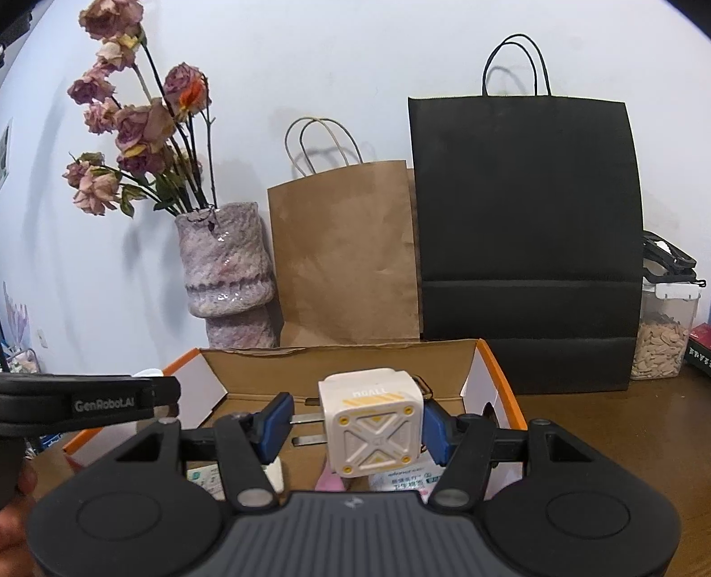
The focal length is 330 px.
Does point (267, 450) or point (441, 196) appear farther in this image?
point (441, 196)

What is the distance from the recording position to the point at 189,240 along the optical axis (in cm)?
41.0

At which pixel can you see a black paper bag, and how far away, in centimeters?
(525, 231), 30.5 centimeters

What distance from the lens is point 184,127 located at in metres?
0.351

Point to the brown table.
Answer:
[615,428]

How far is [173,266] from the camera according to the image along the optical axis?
1.987 feet

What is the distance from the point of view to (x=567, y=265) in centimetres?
29.5

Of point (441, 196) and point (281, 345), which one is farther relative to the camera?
point (281, 345)

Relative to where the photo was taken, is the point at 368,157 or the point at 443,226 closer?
the point at 443,226

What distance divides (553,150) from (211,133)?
1.724 ft

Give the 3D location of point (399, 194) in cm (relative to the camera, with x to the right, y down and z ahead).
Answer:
(5.3, -11.4, 39.1)

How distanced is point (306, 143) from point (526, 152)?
313 millimetres

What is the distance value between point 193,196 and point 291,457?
15.18 inches

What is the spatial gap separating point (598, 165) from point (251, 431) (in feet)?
1.225

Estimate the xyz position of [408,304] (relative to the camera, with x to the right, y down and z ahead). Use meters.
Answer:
(0.063, 0.018, 0.396)

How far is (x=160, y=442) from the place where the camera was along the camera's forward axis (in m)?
0.071

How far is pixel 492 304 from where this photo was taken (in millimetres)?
328

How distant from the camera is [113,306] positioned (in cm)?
71.1

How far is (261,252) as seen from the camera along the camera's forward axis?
1.530 ft

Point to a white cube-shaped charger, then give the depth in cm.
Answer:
(371,421), 11.6 cm
